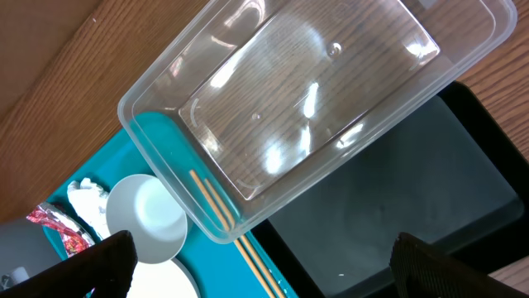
[request] Taking leftward in the camera view as positive, is the sideways position of the crinkled red snack wrapper minus that of the gripper negative or positive?
[reply] positive
[request] Viewed in portrait after an anticlockwise quarter-turn, does the crinkled red snack wrapper lie toward the bottom or top?
[reply] bottom
